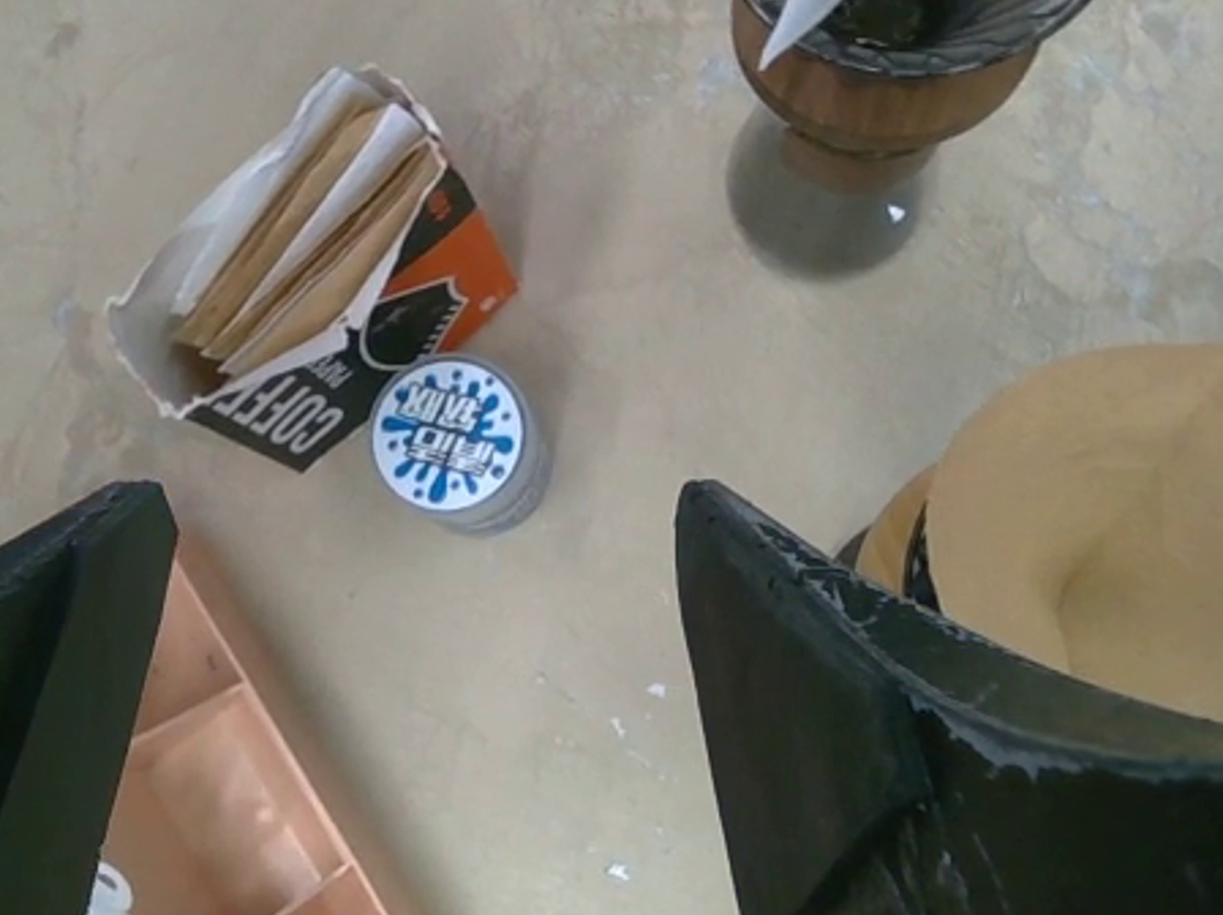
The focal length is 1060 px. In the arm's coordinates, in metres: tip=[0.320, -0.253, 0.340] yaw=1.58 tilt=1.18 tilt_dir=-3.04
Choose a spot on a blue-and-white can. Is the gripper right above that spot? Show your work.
Blue-and-white can: pixel (461, 450)
Going straight down, the gripper lands at: (605, 637)
Offset right in the picture ≈ -0.046 m
Offset up in the picture ≈ 0.066 m
Picture right, in the arm's axes = (cos(yaw), sin(yaw)) = (cos(1.58), sin(1.58)) = (-0.009, 1.000)
Picture up, in the arm's axes = (-sin(yaw), cos(yaw)) = (-1.000, -0.009)
Move = offset right × picture right + offset up × picture up = -0.046 × (-0.009, 1.000) + 0.066 × (-1.000, -0.009) = (-0.066, -0.047) m
Goal = tip + move = (0.320, -0.253) + (-0.066, -0.047) = (0.254, -0.300) m
Distance to move = √((-0.066)² + (-0.047)²) = 0.081 m
Lined up (within 0.02 m)? 0.081 ≥ 0.02, so no
